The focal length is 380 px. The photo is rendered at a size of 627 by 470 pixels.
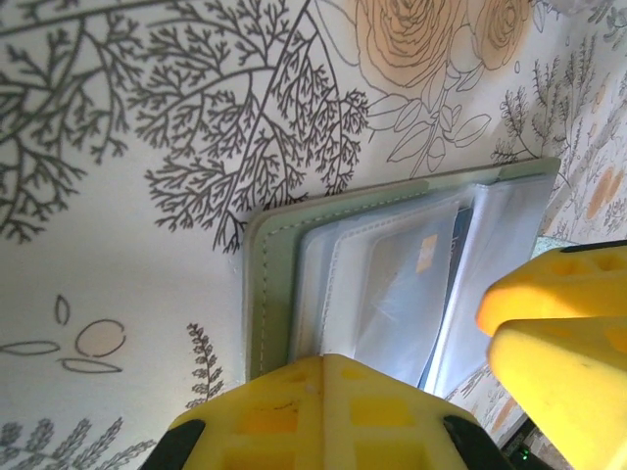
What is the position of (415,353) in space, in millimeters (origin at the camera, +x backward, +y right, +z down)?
(-132, 34, 41)

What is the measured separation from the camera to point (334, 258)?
87mm

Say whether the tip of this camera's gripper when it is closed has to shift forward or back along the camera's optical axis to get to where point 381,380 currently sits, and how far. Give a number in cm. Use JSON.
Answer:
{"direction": "back", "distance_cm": 1.7}

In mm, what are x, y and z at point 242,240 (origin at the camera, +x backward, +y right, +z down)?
(-74, -14, 1)

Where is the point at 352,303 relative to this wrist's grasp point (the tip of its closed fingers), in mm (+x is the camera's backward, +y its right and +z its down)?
(-3, 7, -17)

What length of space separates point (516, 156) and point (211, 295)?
5.08 inches

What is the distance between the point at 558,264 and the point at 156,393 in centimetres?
12.5

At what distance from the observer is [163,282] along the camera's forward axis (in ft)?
0.216

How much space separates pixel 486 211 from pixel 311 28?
9.5cm

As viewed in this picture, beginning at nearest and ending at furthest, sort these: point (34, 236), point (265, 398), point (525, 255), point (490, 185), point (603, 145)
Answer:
point (34, 236), point (265, 398), point (490, 185), point (525, 255), point (603, 145)

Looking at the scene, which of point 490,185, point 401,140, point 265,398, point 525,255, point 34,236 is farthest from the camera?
point 525,255

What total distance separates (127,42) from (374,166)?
2.29 inches

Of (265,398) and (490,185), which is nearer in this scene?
(265,398)

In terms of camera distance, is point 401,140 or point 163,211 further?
point 401,140

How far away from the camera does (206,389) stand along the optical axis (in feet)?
0.269

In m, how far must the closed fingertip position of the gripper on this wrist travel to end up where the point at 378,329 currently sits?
0.024

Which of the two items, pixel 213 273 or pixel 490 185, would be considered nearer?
pixel 213 273

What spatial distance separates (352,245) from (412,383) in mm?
77

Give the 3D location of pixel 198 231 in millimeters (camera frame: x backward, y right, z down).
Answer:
(-67, -21, -1)

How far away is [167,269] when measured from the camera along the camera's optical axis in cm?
6.5

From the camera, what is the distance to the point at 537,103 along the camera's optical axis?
14.1 cm

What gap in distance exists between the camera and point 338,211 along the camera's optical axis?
86mm

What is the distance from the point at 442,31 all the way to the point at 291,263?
0.066m

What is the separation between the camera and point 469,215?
5.13 inches

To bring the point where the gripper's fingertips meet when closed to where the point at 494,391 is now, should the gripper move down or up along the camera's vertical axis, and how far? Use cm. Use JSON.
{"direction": "down", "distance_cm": 7.9}

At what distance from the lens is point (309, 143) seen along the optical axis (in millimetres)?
76

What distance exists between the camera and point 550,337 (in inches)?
3.64
